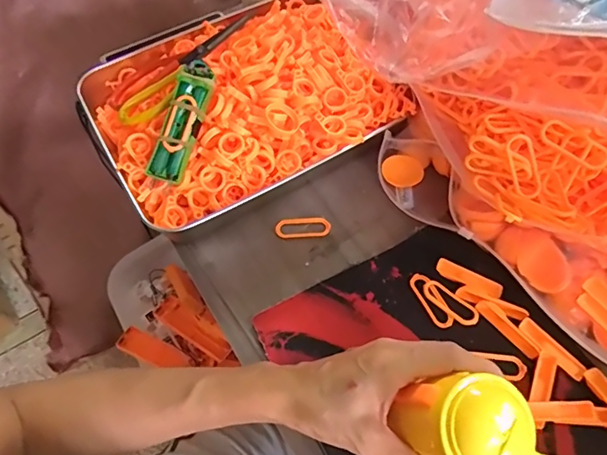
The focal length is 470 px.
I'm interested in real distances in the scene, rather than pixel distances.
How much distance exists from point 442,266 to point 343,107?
0.595ft

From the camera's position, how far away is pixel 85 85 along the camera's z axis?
50.6 centimetres

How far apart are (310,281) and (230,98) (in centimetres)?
19.2

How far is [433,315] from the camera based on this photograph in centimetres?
42.1

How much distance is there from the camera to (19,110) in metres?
0.742

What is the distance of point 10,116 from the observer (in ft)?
2.415

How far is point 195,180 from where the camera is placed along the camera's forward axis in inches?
17.31

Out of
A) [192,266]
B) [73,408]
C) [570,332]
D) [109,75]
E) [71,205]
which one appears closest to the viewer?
[73,408]

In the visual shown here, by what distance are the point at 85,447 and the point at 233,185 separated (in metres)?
0.238

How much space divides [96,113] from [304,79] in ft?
0.737

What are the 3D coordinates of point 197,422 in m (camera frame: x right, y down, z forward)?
(-0.074, 0.136, 0.324)

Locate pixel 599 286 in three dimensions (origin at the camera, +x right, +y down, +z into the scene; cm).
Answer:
(25.0, 5.0, 39.2)

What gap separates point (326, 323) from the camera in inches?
16.59

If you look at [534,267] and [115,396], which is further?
[534,267]

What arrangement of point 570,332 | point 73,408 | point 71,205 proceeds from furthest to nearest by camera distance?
1. point 71,205
2. point 570,332
3. point 73,408

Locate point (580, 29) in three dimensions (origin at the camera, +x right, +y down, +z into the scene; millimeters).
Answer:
(199, -142, 335)

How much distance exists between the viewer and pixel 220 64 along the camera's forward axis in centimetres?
47.2

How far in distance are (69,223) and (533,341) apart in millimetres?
786

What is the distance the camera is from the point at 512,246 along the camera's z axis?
420 mm

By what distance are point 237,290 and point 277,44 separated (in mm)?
244

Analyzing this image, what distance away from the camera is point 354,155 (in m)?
0.504

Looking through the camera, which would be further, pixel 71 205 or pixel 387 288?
pixel 71 205
